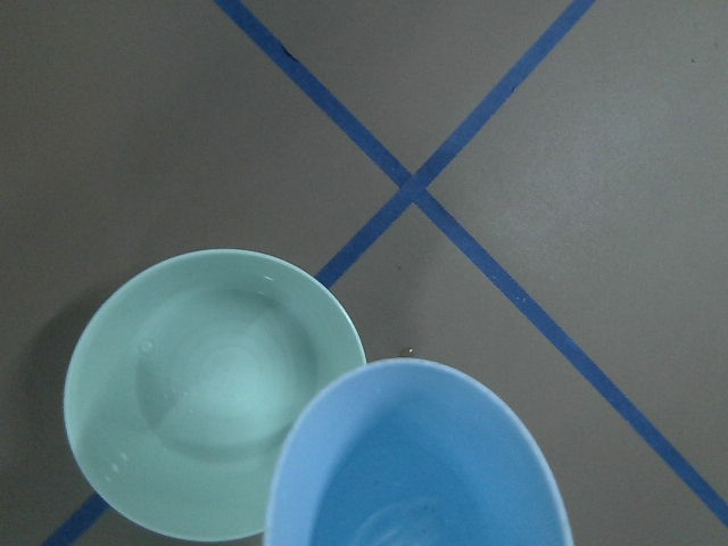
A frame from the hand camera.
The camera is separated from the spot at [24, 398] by 23.8 centimeters.
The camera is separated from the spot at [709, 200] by 31.2 centimeters.
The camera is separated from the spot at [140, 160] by 25.1 centimeters.
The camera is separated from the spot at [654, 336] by 30.2 centimeters.
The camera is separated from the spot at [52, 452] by 23.9 centimeters.
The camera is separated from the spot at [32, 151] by 24.2 centimeters.
